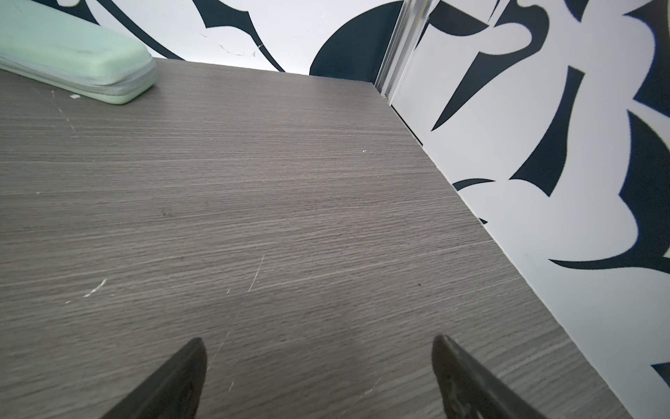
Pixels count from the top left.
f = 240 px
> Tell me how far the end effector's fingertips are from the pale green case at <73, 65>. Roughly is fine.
312 mm
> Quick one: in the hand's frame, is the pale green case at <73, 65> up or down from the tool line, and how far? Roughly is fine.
up: 100 mm
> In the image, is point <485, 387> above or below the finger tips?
below
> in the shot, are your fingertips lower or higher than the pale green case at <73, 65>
lower
